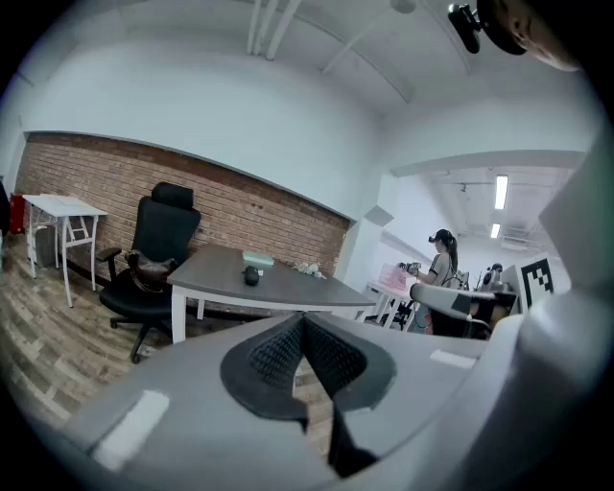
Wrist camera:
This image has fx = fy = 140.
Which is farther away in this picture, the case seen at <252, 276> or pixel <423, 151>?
Pixel <423, 151>
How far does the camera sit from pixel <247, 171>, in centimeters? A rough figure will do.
106 cm
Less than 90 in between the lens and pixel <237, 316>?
Yes
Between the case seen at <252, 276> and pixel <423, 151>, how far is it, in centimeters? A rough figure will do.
196 cm
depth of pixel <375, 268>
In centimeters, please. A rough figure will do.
210 cm
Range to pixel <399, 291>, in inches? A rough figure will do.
68 in
